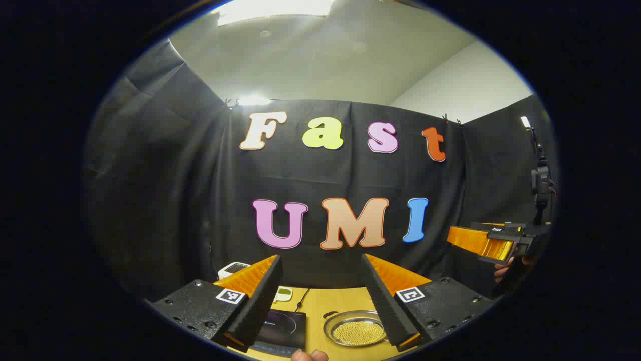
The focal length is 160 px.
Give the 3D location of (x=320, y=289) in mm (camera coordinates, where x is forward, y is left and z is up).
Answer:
(755, 3, -717)

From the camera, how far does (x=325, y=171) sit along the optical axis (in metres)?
0.868

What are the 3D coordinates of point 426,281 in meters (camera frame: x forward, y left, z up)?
(0.077, -0.079, -0.084)

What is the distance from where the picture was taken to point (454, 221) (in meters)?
0.712

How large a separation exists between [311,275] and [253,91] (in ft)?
10.428

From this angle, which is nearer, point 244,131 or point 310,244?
point 310,244

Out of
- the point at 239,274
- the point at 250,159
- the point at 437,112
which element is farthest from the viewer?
the point at 437,112

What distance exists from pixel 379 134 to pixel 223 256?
4.317 ft

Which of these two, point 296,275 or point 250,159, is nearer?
point 296,275

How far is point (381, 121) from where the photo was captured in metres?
0.935

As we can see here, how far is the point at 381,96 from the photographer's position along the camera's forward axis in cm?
239.7

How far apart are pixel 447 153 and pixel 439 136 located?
145 mm

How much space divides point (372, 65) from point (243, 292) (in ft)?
9.195

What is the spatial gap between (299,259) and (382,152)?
2.728ft

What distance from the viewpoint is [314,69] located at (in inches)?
75.12

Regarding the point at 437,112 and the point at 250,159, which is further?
the point at 437,112

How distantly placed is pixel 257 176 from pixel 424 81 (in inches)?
104.24

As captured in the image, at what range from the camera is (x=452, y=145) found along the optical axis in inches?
31.44

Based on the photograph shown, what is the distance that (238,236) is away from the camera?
2.680 feet

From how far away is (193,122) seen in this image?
2.286ft

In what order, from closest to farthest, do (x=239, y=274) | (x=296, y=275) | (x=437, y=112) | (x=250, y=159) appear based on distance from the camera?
(x=239, y=274) → (x=296, y=275) → (x=250, y=159) → (x=437, y=112)

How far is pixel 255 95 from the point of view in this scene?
2.420m

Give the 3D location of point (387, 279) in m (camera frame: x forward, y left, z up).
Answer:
(0.093, -0.051, -0.084)
